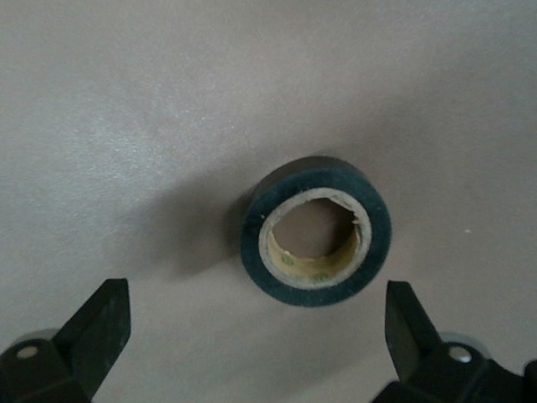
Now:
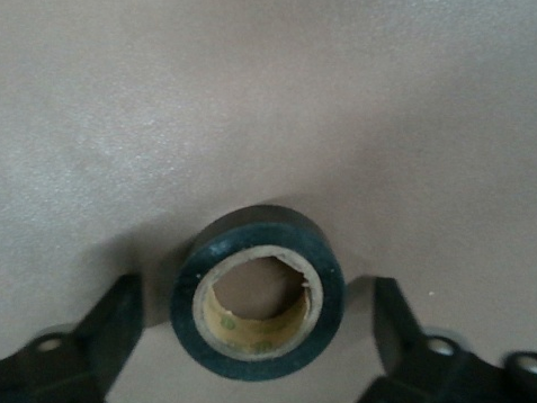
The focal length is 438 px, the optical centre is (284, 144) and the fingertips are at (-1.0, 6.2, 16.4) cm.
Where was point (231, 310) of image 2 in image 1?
[289, 250]
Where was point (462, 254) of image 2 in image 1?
[495, 195]
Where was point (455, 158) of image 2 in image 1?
[486, 107]
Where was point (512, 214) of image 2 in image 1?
out of view
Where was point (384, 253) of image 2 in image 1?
[424, 195]
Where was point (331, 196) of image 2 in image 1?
[374, 145]
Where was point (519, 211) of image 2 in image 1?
out of view
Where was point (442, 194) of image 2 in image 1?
[475, 140]
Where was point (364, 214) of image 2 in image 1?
[404, 161]
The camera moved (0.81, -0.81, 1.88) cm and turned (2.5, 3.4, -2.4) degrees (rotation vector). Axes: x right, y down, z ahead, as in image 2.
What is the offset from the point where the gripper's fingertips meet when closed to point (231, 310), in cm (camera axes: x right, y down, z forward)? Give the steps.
Same point in image 1: (289, 250)
Lens distortion: small
With the camera's turn undone = (289, 250) rotated by (-2.5, -3.4, 2.4) degrees = (258, 270)
Disparity in y = 270 - 310 = -40 px
Pixels from centre = 270 - 144 = 126 px
Depth = (focal length · move down - pixels from centre · move ahead) / disparity = (438 · (-0.81) - 126 · 1.88) / (-40) = (-354.78 - 236.88) / (-40) = -591.66 / (-40) = 14.8 cm
Right of the camera = (x - centre x) · depth / focal length = (231 - 284) · 14.8 / 438 = -1.8 cm
Down from the camera = (y - centre y) · depth / focal length = (310 - 144) · 14.8 / 438 = 5.6 cm
From the fingertips = (right, down, depth) - fingertips = (-1.8, 5.6, 14.8) - (-1.0, 6.2, 16.4) = (-0.8, -0.6, -1.6) cm
Would the fingertips close on that exact spot? yes
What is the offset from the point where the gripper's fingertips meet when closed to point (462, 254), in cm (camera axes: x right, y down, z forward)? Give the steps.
Same point in image 1: (495, 195)
Lens distortion: small
With the camera's turn undone = (495, 195) rotated by (-2.5, -3.4, 2.4) degrees = (462, 221)
Disparity in y = 221 - 254 = -33 px
Pixels from centre = 221 - 144 = 77 px
Depth = (focal length · move down - pixels from centre · move ahead) / disparity = (438 · (-0.81) - 77 · 1.88) / (-33) = (-354.78 - 144.76) / (-33) = -499.54 / (-33) = 15.1 cm
Right of the camera = (x - centre x) · depth / focal length = (462 - 284) · 15.1 / 438 = 6.1 cm
Down from the camera = (y - centre y) · depth / focal length = (254 - 144) · 15.1 / 438 = 3.8 cm
From the fingertips = (right, down, depth) - fingertips = (6.1, 3.8, 15.1) - (-1.0, 6.2, 16.4) = (7.1, -2.4, -1.3) cm
Would the fingertips close on that exact spot? no
